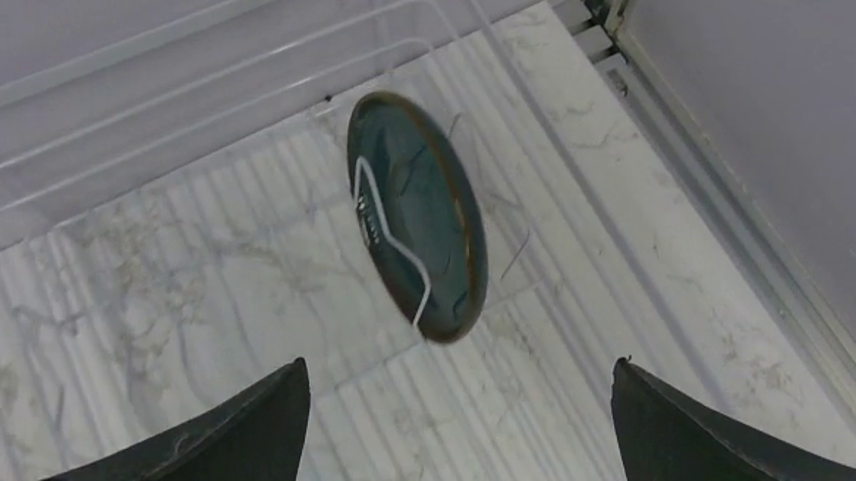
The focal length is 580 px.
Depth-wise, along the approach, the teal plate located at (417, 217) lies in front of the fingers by 14 cm.
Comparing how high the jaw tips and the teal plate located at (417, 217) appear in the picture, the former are lower.
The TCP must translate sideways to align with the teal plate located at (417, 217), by 2 cm left.
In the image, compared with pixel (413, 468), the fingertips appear higher.
